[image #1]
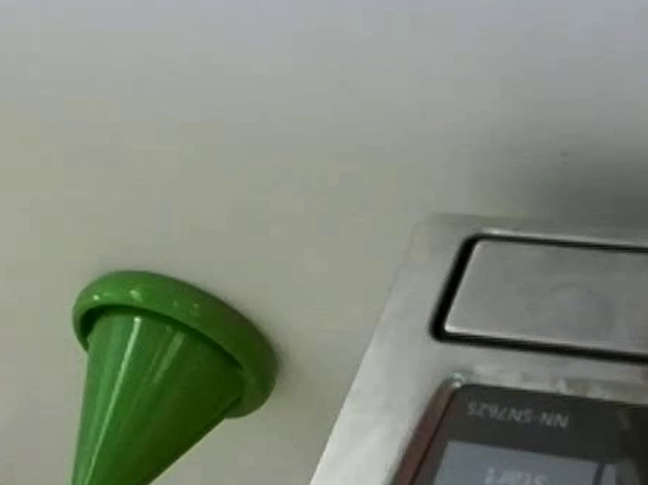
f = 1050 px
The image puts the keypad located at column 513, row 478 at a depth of 18 centimeters.
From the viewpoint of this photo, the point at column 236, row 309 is 34 centimeters away.
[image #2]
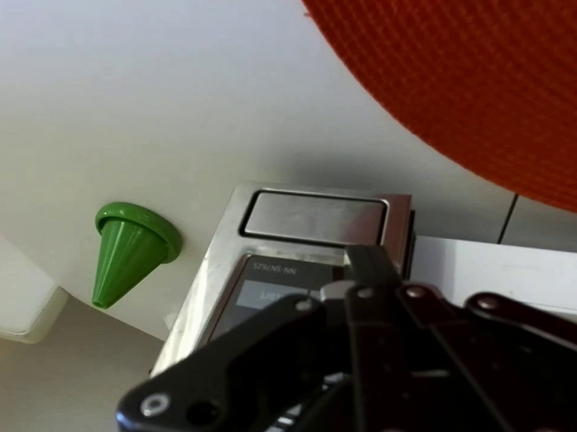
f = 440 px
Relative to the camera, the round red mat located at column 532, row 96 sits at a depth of 17 centimeters.
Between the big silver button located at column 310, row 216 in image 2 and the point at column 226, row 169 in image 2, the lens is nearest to the big silver button located at column 310, row 216 in image 2.
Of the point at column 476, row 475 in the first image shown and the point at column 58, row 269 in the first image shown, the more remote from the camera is the point at column 58, row 269 in the first image shown.
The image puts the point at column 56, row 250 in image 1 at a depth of 35 centimeters.
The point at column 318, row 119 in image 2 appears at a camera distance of 21 centimeters.
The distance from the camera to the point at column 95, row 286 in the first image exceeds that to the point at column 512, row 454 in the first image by 17 centimeters.
